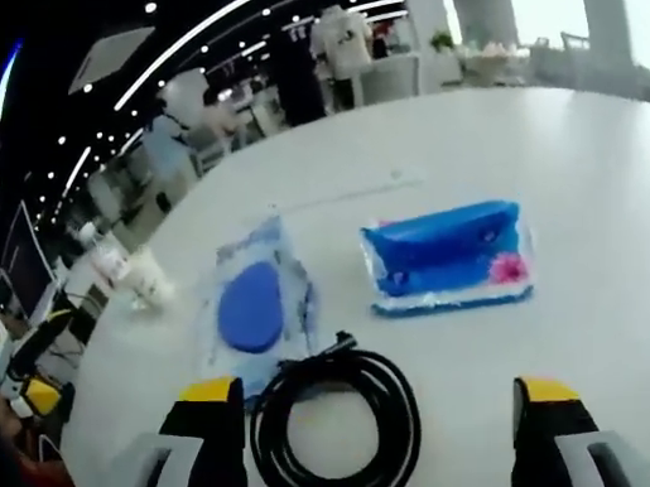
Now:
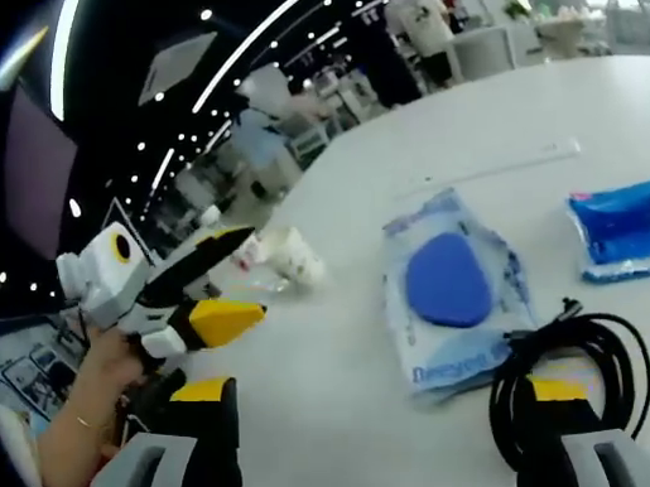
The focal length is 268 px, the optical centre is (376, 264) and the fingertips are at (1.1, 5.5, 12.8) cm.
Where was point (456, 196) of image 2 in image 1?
[280, 224]
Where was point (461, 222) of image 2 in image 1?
[276, 251]
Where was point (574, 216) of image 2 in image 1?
[368, 246]
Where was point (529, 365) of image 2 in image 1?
[291, 395]
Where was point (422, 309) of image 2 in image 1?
[225, 333]
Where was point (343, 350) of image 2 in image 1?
[172, 367]
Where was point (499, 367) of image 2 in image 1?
[262, 394]
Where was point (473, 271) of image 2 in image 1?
[274, 300]
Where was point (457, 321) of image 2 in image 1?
[248, 346]
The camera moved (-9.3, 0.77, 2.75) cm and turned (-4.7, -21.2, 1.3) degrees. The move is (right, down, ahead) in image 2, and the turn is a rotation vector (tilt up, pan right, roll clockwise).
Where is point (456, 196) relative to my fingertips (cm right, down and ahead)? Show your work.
Same point in image 1: (280, 224)
Lens distortion: too large to triangulate
Depth by eye ≈ 29.6 cm
Right of the camera ≈ 9.3 cm
Down from the camera ≈ -8.0 cm
From the fingertips = (right, down, depth) − fingertips = (9.3, -8.0, 29.6) − (1.1, 5.5, 12.8) = (8.2, -13.5, 16.8) cm
If I closed now, would that point be between the fingertips? no
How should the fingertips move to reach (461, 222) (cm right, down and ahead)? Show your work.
Same point in image 1: (276, 251)
Lens distortion: too large to triangulate
Depth by eye ≈ 27.7 cm
Right of the camera ≈ 9.2 cm
Down from the camera ≈ -4.5 cm
From the fingertips = (right, down, depth) − fingertips = (9.2, -4.5, 27.7) − (1.1, 5.5, 12.8) = (8.1, -10.0, 14.9) cm
If I closed now, would that point be between the fingertips? no
